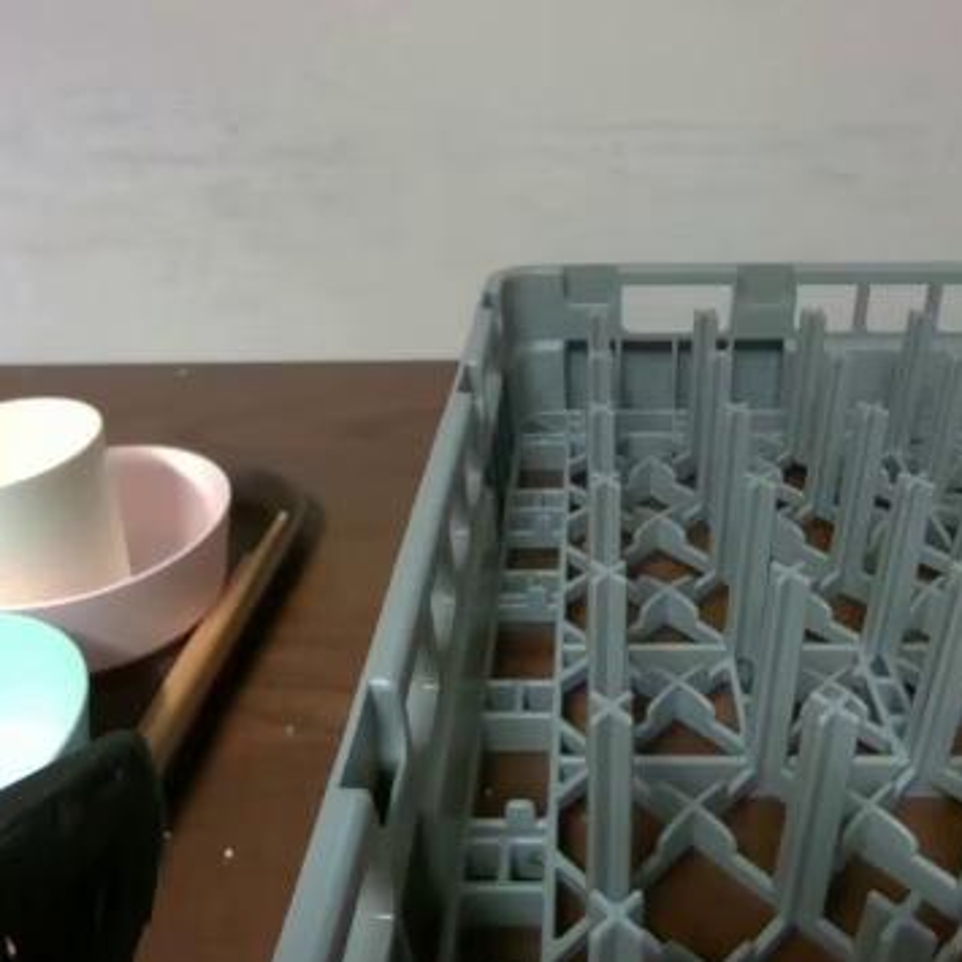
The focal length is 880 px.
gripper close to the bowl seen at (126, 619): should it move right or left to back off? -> Right
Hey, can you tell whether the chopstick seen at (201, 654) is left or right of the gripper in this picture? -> Left
